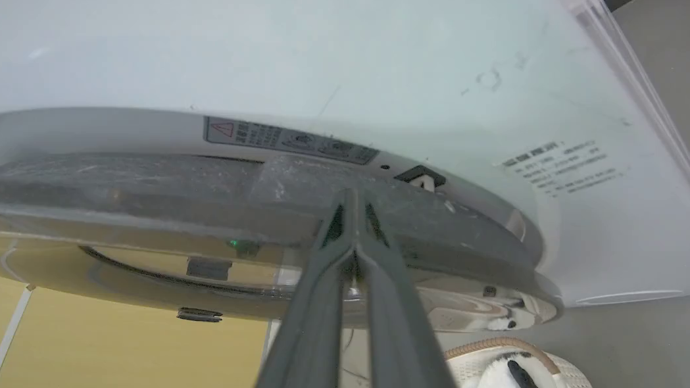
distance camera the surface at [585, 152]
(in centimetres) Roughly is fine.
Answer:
11 centimetres
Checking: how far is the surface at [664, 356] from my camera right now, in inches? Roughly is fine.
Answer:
16 inches
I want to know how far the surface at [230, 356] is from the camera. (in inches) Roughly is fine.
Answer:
43 inches
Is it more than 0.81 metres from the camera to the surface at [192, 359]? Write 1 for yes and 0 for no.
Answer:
1
